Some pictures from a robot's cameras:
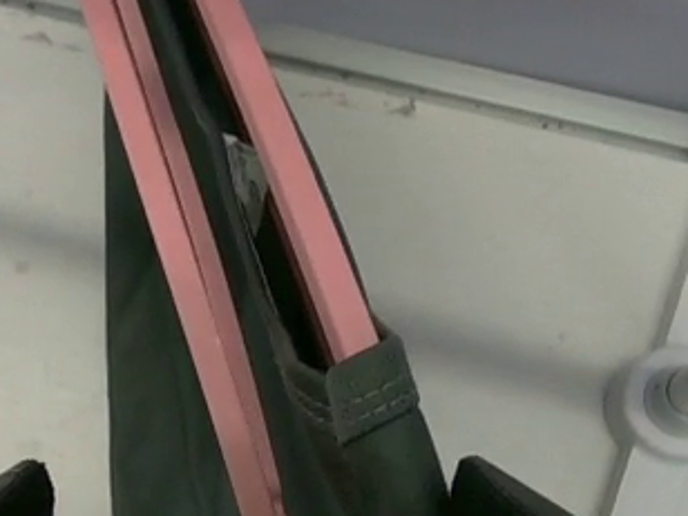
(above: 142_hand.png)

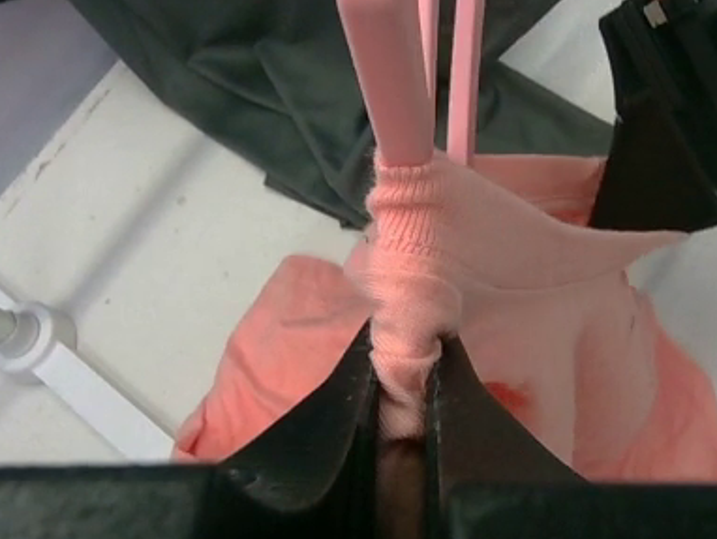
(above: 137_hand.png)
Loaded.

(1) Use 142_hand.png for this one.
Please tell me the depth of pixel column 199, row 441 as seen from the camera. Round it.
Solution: Depth: 44 cm.
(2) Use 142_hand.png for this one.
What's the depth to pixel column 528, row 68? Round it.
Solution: 54 cm.
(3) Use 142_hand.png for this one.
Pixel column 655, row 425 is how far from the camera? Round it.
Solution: That's 44 cm.
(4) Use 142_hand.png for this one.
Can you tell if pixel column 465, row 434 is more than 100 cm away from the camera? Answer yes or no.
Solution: No
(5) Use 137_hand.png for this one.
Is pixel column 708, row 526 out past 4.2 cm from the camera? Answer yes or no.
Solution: No
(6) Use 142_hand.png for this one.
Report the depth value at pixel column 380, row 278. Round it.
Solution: That's 49 cm.
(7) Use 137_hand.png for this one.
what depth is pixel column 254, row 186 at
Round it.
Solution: 60 cm, roughly.
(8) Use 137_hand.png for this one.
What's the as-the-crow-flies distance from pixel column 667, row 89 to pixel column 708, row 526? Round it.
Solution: About 27 cm.
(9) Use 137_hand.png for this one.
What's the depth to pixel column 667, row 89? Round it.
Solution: It's roughly 27 cm from the lens.
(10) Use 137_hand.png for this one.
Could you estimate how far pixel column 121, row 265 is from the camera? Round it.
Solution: Depth: 61 cm.
